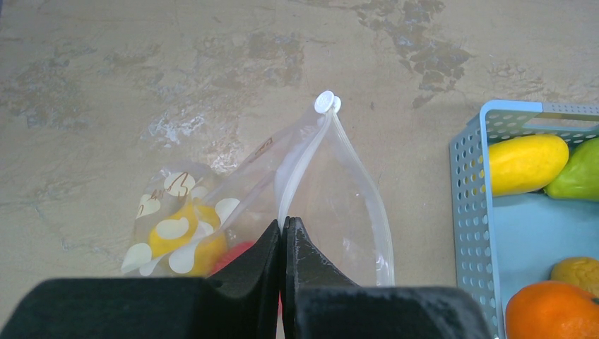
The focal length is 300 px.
Do you have the zip-top bag in sight? True or false?
true
